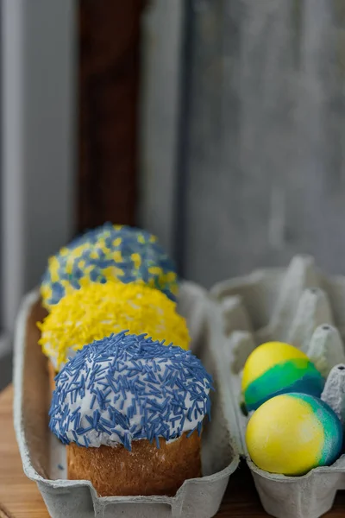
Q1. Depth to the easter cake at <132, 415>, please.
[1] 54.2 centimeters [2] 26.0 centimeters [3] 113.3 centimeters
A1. [1] 54.2 centimeters

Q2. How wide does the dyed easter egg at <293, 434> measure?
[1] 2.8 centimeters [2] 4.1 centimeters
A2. [2] 4.1 centimeters

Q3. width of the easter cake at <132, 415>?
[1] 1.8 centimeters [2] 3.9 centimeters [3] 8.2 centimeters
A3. [3] 8.2 centimeters

